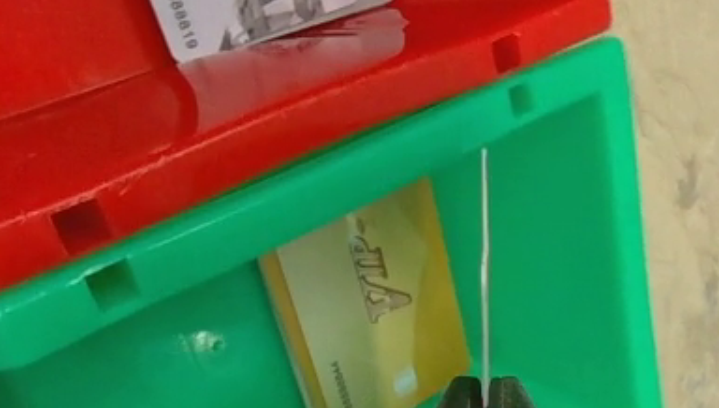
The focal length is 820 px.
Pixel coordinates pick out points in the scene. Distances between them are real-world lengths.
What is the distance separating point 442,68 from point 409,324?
0.369ft

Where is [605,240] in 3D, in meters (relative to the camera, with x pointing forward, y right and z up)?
(0.198, 0.062, -0.009)

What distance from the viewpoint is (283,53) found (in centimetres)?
18.6

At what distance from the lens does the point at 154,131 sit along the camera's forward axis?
14.8cm

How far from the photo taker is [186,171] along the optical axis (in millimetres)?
136

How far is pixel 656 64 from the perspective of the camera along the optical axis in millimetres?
314

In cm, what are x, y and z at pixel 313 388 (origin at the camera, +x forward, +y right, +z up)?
(23.7, -1.3, -5.4)

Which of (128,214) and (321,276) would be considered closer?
(128,214)

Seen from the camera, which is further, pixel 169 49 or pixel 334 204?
pixel 169 49

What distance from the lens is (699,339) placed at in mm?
362

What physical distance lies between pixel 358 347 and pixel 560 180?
8.2cm

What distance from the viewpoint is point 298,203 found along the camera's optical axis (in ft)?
0.475

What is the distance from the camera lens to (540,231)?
21.5 centimetres

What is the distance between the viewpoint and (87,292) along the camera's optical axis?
12.8cm

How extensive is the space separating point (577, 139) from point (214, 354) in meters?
0.111

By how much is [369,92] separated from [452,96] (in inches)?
0.83

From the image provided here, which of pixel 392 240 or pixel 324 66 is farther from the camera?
pixel 392 240
